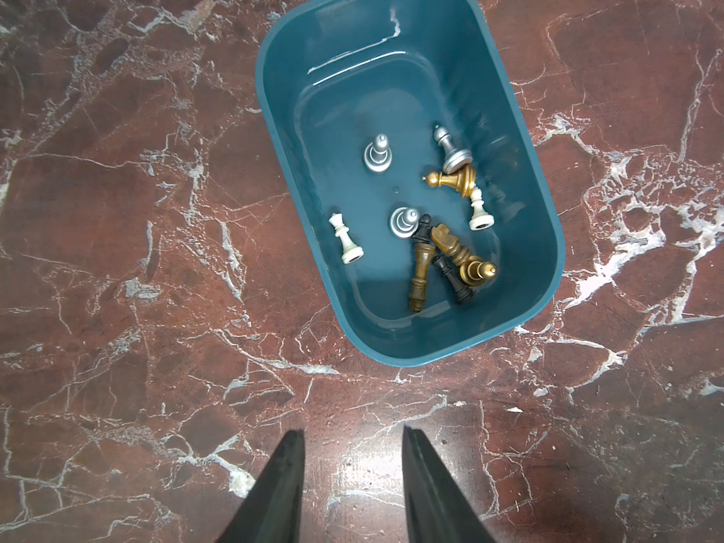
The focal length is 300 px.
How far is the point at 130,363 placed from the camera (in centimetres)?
26.0

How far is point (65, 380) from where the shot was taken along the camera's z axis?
0.257m

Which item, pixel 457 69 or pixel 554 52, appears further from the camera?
pixel 554 52

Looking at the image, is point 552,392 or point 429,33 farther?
point 552,392

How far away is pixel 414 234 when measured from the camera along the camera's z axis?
0.864 feet

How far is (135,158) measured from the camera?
0.864 ft

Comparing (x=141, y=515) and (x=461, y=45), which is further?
(x=141, y=515)

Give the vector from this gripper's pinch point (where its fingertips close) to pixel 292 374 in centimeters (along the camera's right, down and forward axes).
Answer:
(-5.9, 3.6, 17.2)

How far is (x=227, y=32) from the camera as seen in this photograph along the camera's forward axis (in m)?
0.270

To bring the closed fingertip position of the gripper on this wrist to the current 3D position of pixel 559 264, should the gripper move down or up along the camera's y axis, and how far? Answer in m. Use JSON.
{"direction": "up", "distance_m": 0.055}

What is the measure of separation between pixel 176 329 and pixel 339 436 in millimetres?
169

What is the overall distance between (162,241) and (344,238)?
0.532 feet

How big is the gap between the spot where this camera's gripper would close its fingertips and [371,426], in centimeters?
19.2

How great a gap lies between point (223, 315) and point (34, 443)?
0.194 metres

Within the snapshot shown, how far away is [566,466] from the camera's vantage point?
0.279 m

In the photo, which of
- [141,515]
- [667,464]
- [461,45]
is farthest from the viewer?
[667,464]

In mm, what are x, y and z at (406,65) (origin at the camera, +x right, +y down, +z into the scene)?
(39, -171, 270)

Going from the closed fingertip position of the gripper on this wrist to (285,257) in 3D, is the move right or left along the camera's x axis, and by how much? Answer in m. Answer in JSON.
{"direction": "left", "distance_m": 0.065}

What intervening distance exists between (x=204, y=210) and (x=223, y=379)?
141mm

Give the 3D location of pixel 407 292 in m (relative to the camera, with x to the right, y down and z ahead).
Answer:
(0.040, 0.018, 0.269)

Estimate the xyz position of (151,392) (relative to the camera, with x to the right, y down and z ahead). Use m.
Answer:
(-0.185, 0.099, 0.261)

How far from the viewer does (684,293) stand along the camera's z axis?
287 millimetres

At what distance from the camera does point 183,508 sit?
26.1 centimetres

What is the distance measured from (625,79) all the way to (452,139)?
174 millimetres

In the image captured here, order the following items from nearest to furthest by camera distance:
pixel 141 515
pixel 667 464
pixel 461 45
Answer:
pixel 461 45
pixel 141 515
pixel 667 464

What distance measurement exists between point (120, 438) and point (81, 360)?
0.238ft

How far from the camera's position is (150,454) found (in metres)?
0.260
